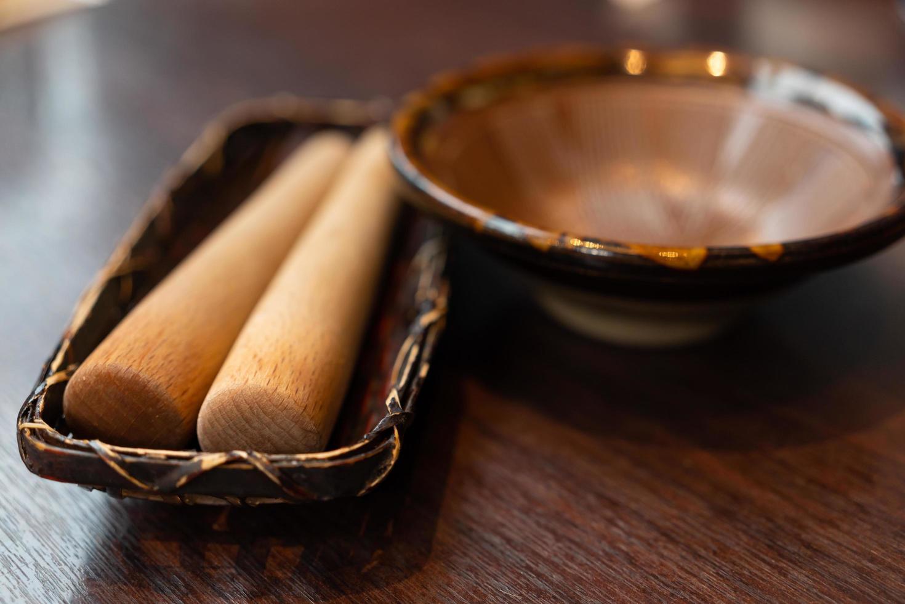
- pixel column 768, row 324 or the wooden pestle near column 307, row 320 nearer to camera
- the wooden pestle near column 307, row 320
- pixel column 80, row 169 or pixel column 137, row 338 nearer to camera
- pixel column 137, row 338
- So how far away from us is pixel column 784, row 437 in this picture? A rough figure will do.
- 32 cm
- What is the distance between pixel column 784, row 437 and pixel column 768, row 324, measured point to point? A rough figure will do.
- 5 cm
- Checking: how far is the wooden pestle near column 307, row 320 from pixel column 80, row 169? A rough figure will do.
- 19 cm
